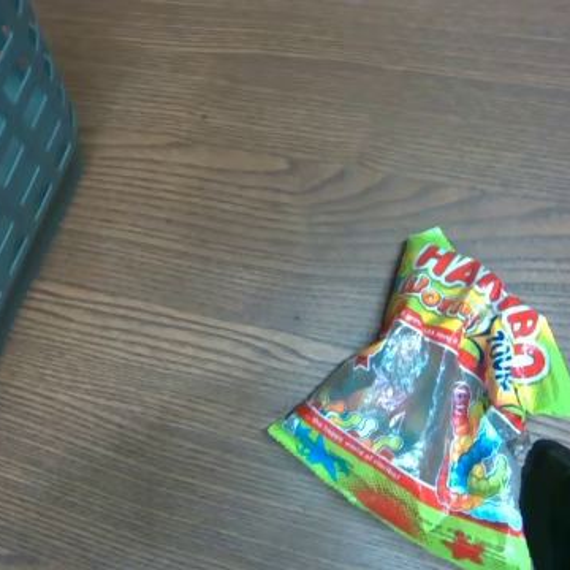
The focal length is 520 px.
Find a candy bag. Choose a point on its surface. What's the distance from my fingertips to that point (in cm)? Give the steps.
Where the fingertips would meet: pixel (239, 469), depth ≈ 9.5 cm
Candy bag: pixel (406, 429), depth ≈ 26.5 cm
Forward = object depth − fingertip depth = 26.5 − 9.5 = 17.0 cm
Right of the fingertips ≈ 8.5 cm
Down from the fingertips ≈ 4.0 cm
Distance = √(forward² + right² + down²) = √(17.0² + 8.5² + 4.0²) = 19.4 cm
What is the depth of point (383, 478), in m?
0.26
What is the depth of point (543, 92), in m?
0.36
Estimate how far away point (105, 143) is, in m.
0.38
